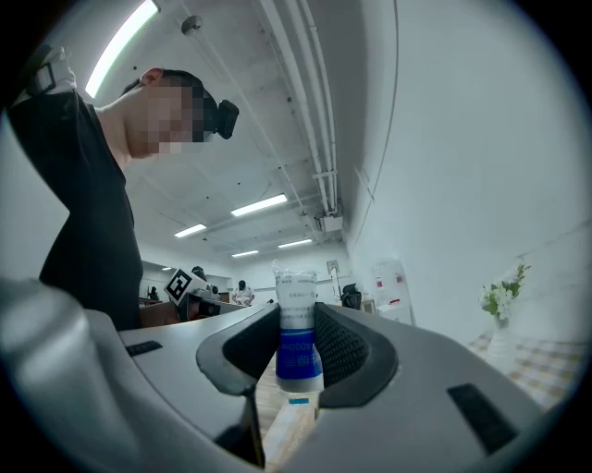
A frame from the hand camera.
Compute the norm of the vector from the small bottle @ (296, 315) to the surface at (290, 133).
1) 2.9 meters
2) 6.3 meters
1) 2.9 meters

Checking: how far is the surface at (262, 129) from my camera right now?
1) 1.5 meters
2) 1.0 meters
1) 1.5 meters

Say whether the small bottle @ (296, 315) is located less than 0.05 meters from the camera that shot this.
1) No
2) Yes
1) No

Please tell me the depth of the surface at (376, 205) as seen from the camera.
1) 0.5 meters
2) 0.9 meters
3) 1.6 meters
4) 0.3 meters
3) 1.6 meters

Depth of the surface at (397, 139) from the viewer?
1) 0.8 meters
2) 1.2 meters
1) 0.8 meters

